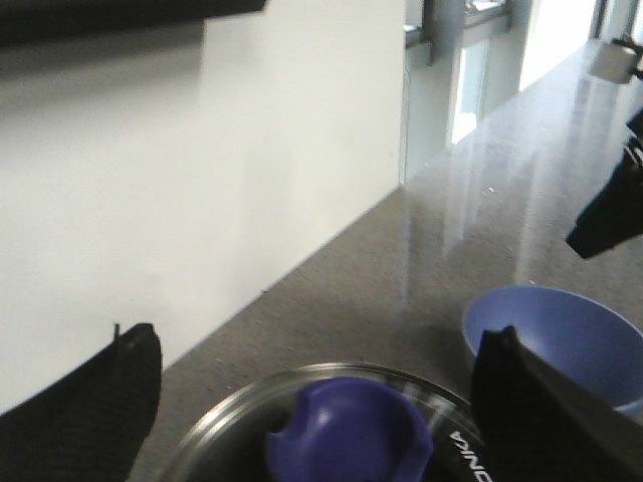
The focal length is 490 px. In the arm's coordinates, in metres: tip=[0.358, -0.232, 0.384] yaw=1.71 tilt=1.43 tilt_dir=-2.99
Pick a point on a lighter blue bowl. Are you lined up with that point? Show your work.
Lighter blue bowl: at (584, 338)
Where the gripper would land, going straight down: below the image
Gap right in the image ≈ 0.219 m
Gap up in the image ≈ 0.247 m
Image right, in the arm's axes = (cos(yaw), sin(yaw)) = (cos(1.71), sin(1.71)) = (-0.139, 0.990)
Image up, in the arm's axes = (-sin(yaw), cos(yaw)) = (-0.990, -0.139)
Move = gap right · image right + gap up · image up = 0.219 · (-0.139, 0.990) + 0.247 · (-0.990, -0.139) = (-0.275, 0.182) m
Goal = tip + move = (0.358, -0.232) + (-0.275, 0.182) = (0.083, -0.050) m
Distance to move = √((-0.275)² + 0.182²) = 0.330 m
Lined up (within 0.02 m)? 0.330 ≥ 0.02, so no
